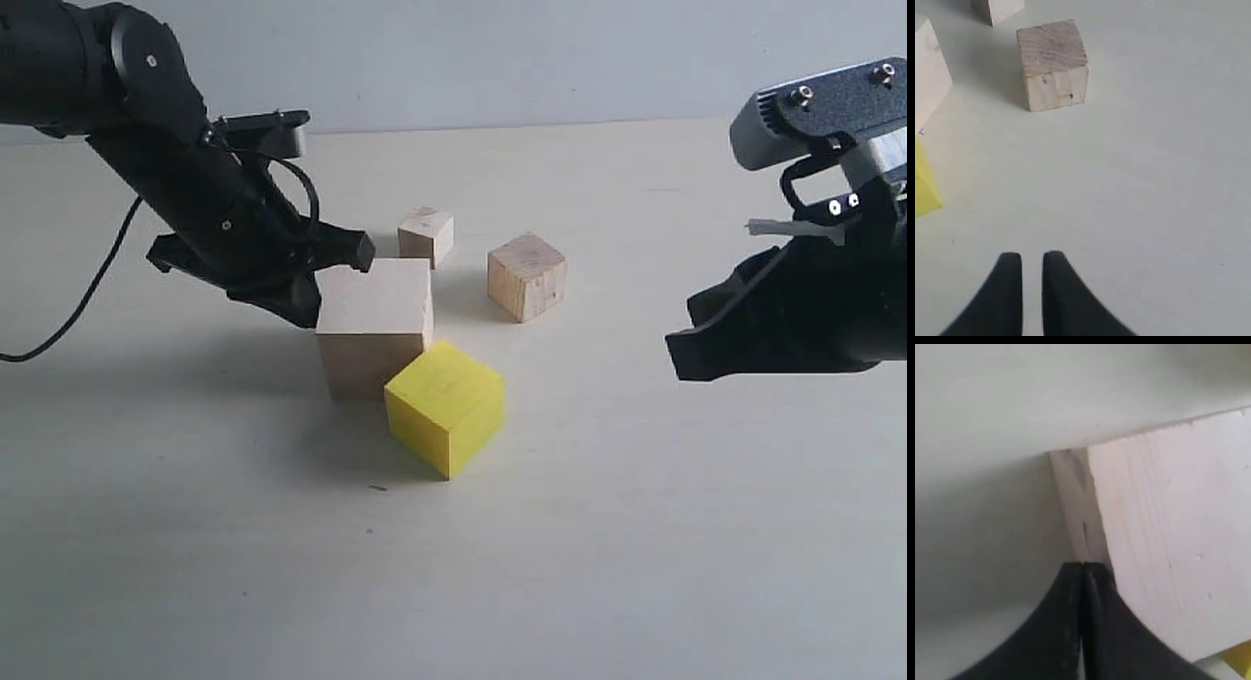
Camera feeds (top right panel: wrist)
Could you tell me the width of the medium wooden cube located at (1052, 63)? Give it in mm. 50
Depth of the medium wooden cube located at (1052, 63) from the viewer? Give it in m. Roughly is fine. 0.30
